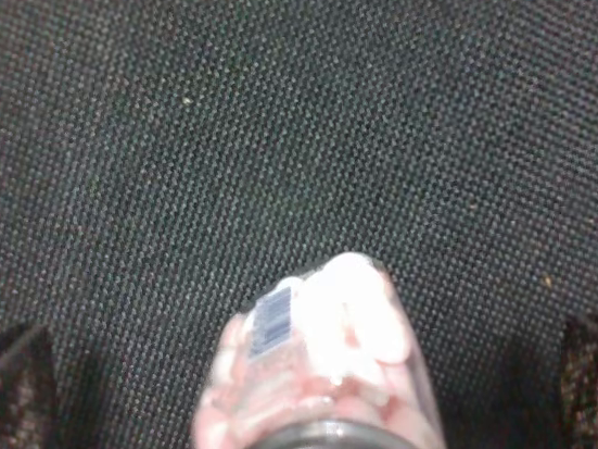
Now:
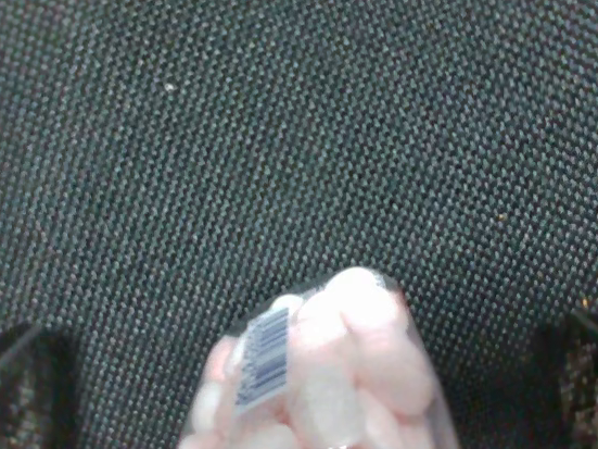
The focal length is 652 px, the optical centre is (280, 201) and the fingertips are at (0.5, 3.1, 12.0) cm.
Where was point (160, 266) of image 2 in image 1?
[179, 255]
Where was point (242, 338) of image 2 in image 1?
[252, 313]
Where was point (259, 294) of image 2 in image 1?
[266, 278]
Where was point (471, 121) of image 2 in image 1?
[443, 125]
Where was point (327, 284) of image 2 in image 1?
[324, 266]
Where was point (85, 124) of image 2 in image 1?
[115, 133]
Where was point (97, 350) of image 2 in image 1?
[125, 330]
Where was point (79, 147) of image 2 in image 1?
[110, 152]
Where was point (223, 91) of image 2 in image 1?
[232, 104]
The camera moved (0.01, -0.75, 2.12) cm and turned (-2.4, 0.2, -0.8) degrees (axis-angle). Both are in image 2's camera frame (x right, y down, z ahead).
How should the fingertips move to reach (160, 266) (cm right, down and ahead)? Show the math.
Same point in image 1: (179, 255)
Lens distortion: small
With the camera's turn undone = (179, 255) rotated by (2.4, -0.2, 0.8) degrees = (176, 226)
Parallax in y = 226 - 266 = -40 px
Pixels from centre = 226 - 201 = 25 px
Depth = (focal length · move down - pixels from centre · move ahead) / parallax = (652 · (-0.75) - 25 · 2.12) / (-40) = (-489 - 53) / (-40) = -542 / (-40) = 13.6 cm
Right of the camera = (x - centre x) · depth / focal length = (160 - 280) · 13.6 / 652 = -2.5 cm
Down from the camera = (y - centre y) · depth / focal length = (266 - 201) · 13.6 / 652 = 1.4 cm
Offset = (right, down, depth) - fingertips = (-2.5, 1.4, 13.6) - (0.5, 3.1, 12.0) = (-3.0, -1.7, 1.6) cm
Between the fingers? no
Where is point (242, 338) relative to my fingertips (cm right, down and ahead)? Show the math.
Same point in image 1: (252, 313)
Lens distortion: small
With the camera's turn undone = (252, 313) rotated by (2.4, -0.2, 0.8) degrees = (249, 285)
Parallax in y = 285 - 338 = -53 px
Pixels from centre = 285 - 201 = 84 px
Depth = (focal length · move down - pixels from centre · move ahead) / parallax = (652 · (-0.75) - 84 · 2.12) / (-53) = (-489 - 178.08) / (-53) = -667.08 / (-53) = 12.6 cm
Right of the camera = (x - centre x) · depth / focal length = (242 - 280) · 12.6 / 652 = -0.7 cm
Down from the camera = (y - centre y) · depth / focal length = (338 - 201) · 12.6 / 652 = 2.6 cm
Offset = (right, down, depth) - fingertips = (-0.7, 2.6, 12.6) - (0.5, 3.1, 12.0) = (-1.2, -0.5, 0.6) cm
Between the fingers? maybe
